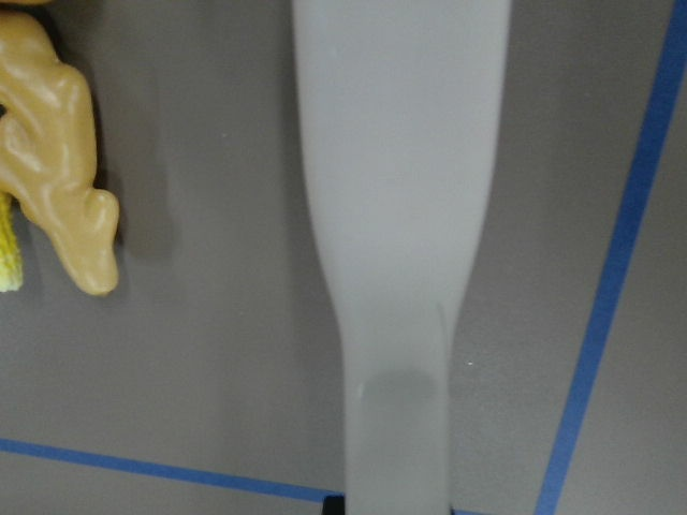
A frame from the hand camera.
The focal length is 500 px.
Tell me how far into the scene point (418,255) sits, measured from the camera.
15.1 cm.
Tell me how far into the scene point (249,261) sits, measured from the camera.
23.9 cm.
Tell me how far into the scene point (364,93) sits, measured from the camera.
13.9 cm.
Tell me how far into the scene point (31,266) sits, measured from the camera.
25.7 cm.
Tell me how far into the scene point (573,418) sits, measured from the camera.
24.6 cm.
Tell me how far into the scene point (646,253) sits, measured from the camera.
21.3 cm.
